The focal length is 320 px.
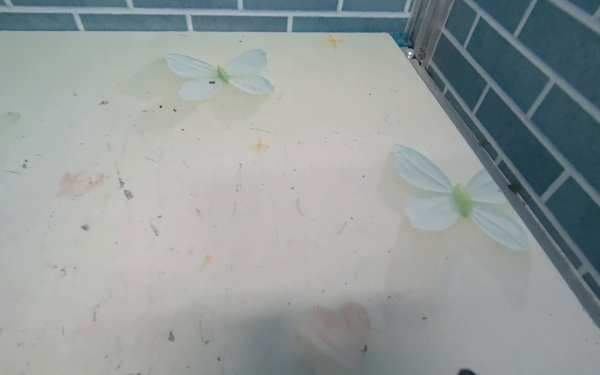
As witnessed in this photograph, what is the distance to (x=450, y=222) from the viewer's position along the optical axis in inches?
9.04

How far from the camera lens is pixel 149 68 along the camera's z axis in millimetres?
322

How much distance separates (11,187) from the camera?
0.693 ft

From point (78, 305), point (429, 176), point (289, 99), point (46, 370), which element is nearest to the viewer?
point (46, 370)

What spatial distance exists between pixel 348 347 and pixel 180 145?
7.36 inches

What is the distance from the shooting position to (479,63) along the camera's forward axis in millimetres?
372

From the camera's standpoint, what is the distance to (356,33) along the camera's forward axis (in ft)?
1.355

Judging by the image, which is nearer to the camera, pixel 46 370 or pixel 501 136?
pixel 46 370

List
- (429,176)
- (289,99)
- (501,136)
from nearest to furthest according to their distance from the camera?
1. (429,176)
2. (289,99)
3. (501,136)

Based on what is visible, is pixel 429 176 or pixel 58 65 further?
pixel 58 65

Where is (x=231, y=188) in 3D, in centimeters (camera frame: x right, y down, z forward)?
(-5.0, 0.2, 22.9)

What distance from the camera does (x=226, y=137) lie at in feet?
0.867

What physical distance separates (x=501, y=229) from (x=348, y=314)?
134 millimetres

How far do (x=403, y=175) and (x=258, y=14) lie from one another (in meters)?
0.264

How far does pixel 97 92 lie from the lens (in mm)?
288

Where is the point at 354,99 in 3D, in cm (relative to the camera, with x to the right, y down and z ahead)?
(5.3, -8.0, 31.9)

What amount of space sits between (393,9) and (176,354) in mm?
437

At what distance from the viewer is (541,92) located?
0.301 metres

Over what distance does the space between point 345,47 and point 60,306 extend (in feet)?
1.177

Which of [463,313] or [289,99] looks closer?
[463,313]

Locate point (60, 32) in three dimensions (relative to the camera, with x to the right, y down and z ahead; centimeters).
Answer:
(-26.5, -15.9, 35.0)

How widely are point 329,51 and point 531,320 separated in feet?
1.007

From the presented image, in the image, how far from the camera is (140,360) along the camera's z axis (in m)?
0.151
